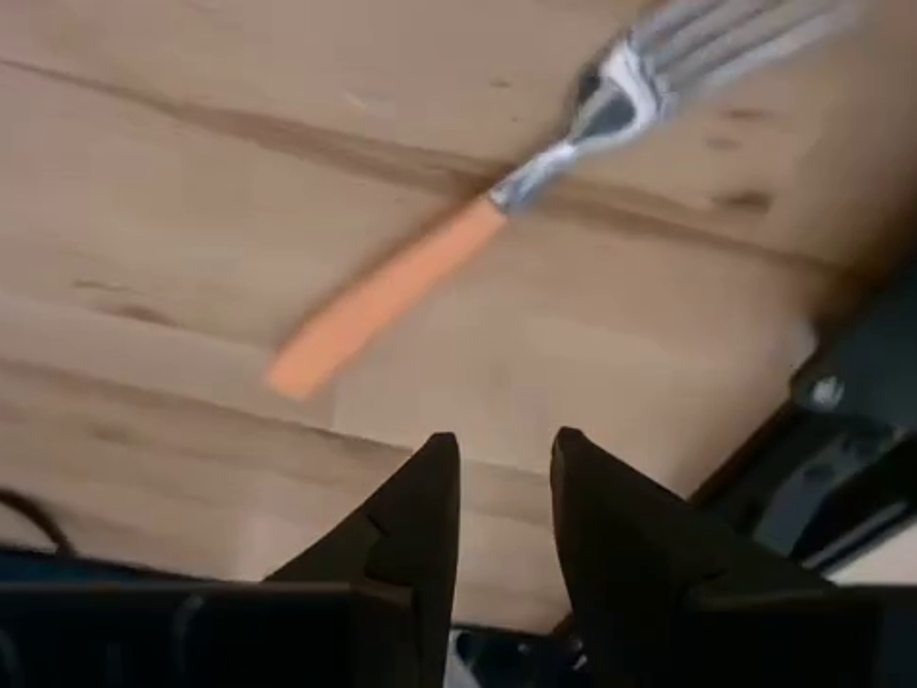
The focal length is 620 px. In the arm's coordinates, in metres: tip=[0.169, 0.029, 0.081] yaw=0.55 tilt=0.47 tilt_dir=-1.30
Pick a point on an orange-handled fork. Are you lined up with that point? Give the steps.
Orange-handled fork: pixel (478, 228)
Going straight down, the gripper lands at: (537, 186)
Offset right in the image ≈ -0.016 m
Offset up in the image ≈ -0.015 m
Image right, in the arm's axes = (cos(yaw), sin(yaw)) = (cos(0.55), sin(0.55)) = (0.853, 0.523)
Image up, in the arm's axes = (-sin(yaw), cos(yaw)) = (-0.523, 0.853)
Move = offset right × image right + offset up × image up = -0.016 × (0.853, 0.523) + (-0.015) × (-0.523, 0.853) = (-0.006, -0.021) m
Goal = tip + move = (0.169, 0.029) + (-0.006, -0.021) = (0.163, 0.008) m
Length of the move = √((-0.006)² + (-0.021)²) = 0.022 m
Lined up (within 0.02 m)? 0.022 ≥ 0.02, so no
